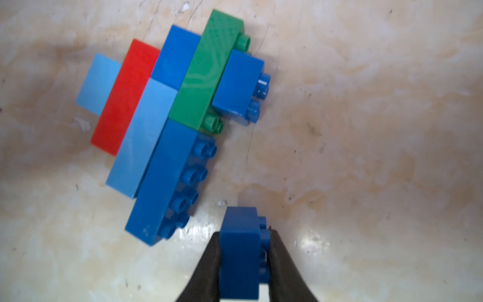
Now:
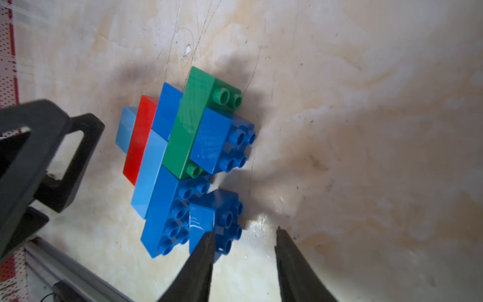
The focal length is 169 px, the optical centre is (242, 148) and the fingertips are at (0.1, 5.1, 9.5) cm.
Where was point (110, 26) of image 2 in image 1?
out of view
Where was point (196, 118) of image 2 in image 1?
[221, 62]
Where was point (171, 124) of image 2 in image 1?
[184, 69]
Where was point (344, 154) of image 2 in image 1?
[333, 122]
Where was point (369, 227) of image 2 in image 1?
[349, 180]
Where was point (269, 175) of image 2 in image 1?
[269, 141]
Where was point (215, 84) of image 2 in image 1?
[240, 31]
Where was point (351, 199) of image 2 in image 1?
[337, 158]
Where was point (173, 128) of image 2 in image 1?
[186, 74]
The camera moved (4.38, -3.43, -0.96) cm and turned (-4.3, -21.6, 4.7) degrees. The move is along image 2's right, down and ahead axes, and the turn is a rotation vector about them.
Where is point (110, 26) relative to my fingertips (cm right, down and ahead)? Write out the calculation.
Match in image 1: out of view, so can't triangulate
Depth by eye ≈ 19.9 cm
Right of the camera ≈ -15.7 cm
Down from the camera ≈ -13.5 cm
Offset = (right, down, depth) - fingertips = (-15.7, -13.5, 19.9) - (0.1, 5.1, 9.5) = (-15.8, -18.6, 10.4) cm
Would closing now pinch that exact spot? no
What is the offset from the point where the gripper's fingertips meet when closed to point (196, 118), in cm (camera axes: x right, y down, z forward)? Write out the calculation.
Match in image 1: (221, 62)
Lens distortion: small
Without the rotation = (221, 62) rotated by (4.3, 21.6, -4.7) degrees = (278, 43)
Parallax in x = 278 - 196 = 82 px
Pixels from centre = 278 - 242 = 36 px
Depth = (focal length × move right - pixels from centre × move ahead) / parallax = (169 × 4.38 - 36 × (-0.96)) / 82 = (740.22 - (-34.56)) / 82 = 774.78 / 82 = 9.4 cm
Right of the camera = (x - centre x) × depth / focal length = (196 - 242) × 9.4 / 169 = -2.6 cm
Down from the camera = (y - centre y) × depth / focal length = (118 - 148) × 9.4 / 169 = -1.7 cm
Offset = (right, down, depth) - fingertips = (-2.6, -1.7, 9.4) - (0.1, 5.1, 9.5) = (-2.7, -6.8, -0.1) cm
Would closing now pinch that exact spot? no
